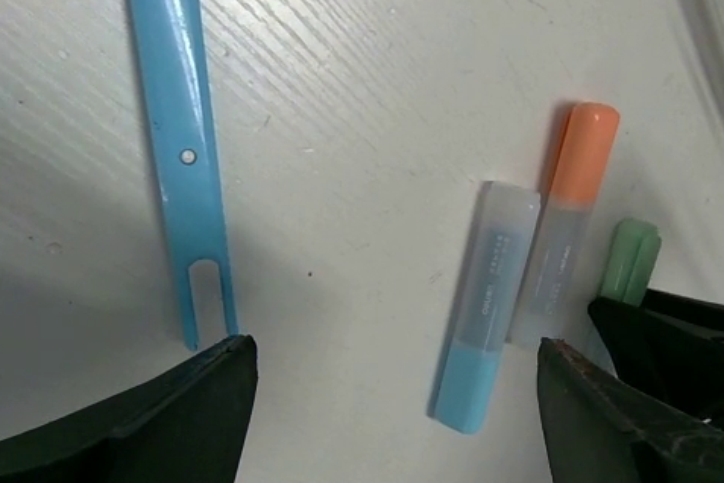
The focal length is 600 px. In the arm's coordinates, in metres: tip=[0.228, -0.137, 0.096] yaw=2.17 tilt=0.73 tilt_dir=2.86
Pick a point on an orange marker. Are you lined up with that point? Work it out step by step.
Orange marker: pixel (566, 225)
Going straight down, the gripper lands at: (267, 245)
Error right in the picture ~ 0.132 m
Error up in the picture ~ -0.014 m, after correcting for the viewing angle (in raw pixels, the point is above the landing spot)
Picture right, in the arm's axes = (cos(yaw), sin(yaw)) = (cos(2.17), sin(2.17)) = (-0.564, 0.826)
Picture up, in the arm's axes = (-sin(yaw), cos(yaw)) = (-0.826, -0.564)
Move = error right * picture right + error up * picture up = 0.132 * (-0.564, 0.826) + (-0.014) * (-0.826, -0.564) = (-0.063, 0.117) m
Goal = tip + move = (0.228, -0.137) + (-0.063, 0.117) = (0.165, -0.020) m
Length of the move = sqrt((-0.063)**2 + 0.117**2) = 0.133 m
Lined up (within 0.02 m)? 0.133 >= 0.02, so no
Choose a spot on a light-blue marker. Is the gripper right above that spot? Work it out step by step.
Light-blue marker: pixel (486, 309)
Going straight down, the gripper lands at: (267, 245)
Error right in the picture ~ 0.089 m
Error up in the picture ~ -0.044 m
Picture right, in the arm's axes = (cos(yaw), sin(yaw)) = (cos(2.17), sin(2.17)) = (-0.564, 0.826)
Picture up, in the arm's axes = (-sin(yaw), cos(yaw)) = (-0.826, -0.564)
Move = error right * picture right + error up * picture up = 0.089 * (-0.564, 0.826) + (-0.044) * (-0.826, -0.564) = (-0.014, 0.098) m
Goal = tip + move = (0.228, -0.137) + (-0.014, 0.098) = (0.214, -0.039) m
Length of the move = sqrt((-0.014)**2 + 0.098**2) = 0.099 m
Lined up (within 0.02 m)? 0.099 >= 0.02, so no
